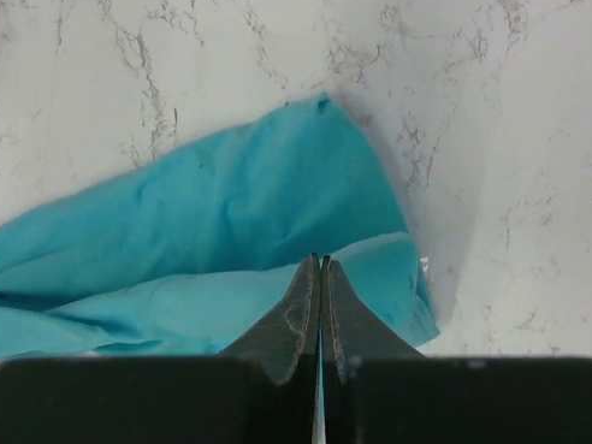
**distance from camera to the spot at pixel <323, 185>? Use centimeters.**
~33.9 centimeters

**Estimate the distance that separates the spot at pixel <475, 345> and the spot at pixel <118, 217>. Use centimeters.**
~30.0 centimeters

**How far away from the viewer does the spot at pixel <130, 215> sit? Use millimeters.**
~394 millimeters

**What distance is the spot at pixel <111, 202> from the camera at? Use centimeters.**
~39.7 centimeters

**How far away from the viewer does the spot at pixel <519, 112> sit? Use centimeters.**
~32.3 centimeters

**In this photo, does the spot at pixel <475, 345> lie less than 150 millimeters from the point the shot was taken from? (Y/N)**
N

